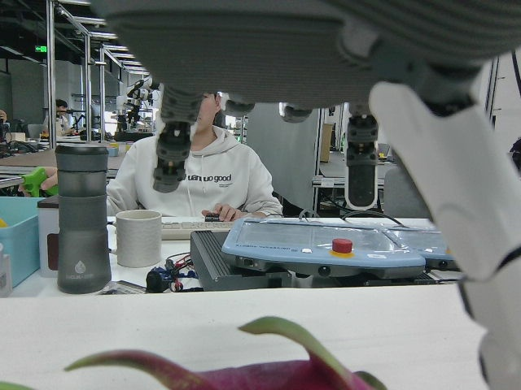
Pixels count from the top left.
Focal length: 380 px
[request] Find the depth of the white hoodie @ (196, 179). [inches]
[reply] roughly 52.4 in
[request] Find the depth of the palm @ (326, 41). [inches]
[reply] roughly 3.2 in
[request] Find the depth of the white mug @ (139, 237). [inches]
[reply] roughly 27.2 in
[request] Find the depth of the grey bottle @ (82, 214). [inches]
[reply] roughly 22.3 in
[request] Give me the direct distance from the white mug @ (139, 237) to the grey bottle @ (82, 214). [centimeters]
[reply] roughly 14.1 cm
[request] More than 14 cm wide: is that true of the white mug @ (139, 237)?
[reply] no
